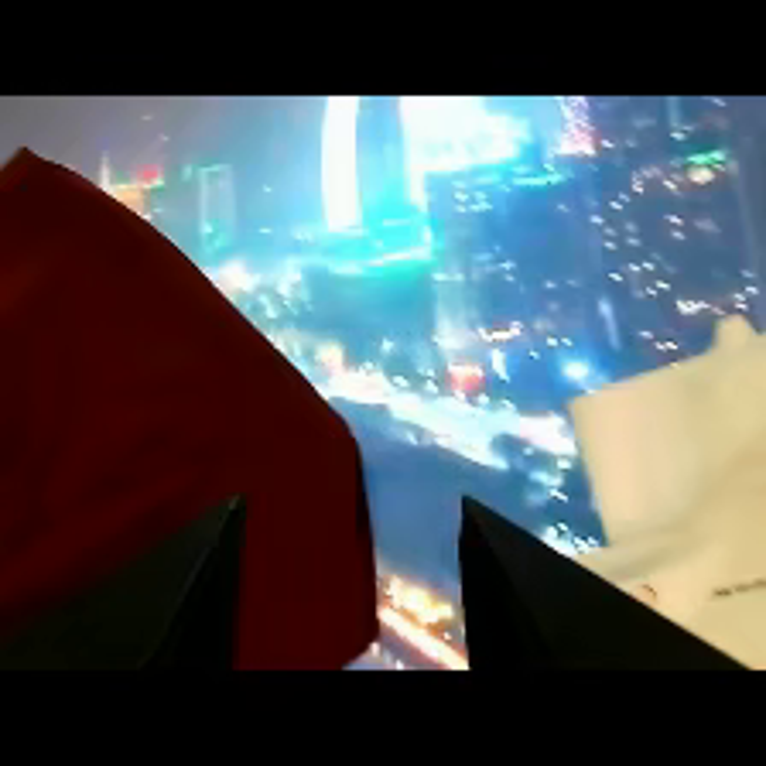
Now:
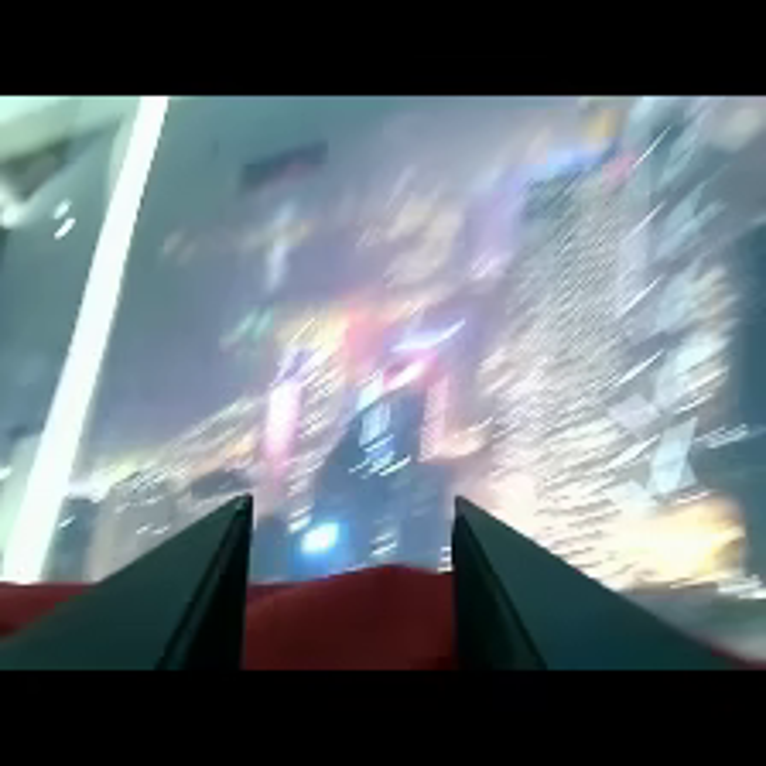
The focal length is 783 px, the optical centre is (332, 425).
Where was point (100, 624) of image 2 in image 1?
on the gripper
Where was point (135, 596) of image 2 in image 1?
on the gripper
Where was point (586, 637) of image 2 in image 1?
on the gripper
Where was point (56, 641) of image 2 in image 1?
on the gripper
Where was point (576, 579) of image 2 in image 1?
on the gripper
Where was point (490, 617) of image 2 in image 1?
on the gripper
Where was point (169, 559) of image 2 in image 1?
on the gripper
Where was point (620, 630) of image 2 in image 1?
on the gripper
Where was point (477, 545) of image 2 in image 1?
on the gripper
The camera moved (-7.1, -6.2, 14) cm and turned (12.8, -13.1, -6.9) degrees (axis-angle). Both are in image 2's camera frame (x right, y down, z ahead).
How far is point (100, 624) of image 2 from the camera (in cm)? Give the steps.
Same point in image 1: it moves with the camera, so can't triangulate
Estimated depth ≈ 10.8 cm
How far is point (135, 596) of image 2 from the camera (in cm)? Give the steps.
Same point in image 1: it moves with the camera, so can't triangulate
Estimated depth ≈ 11.6 cm
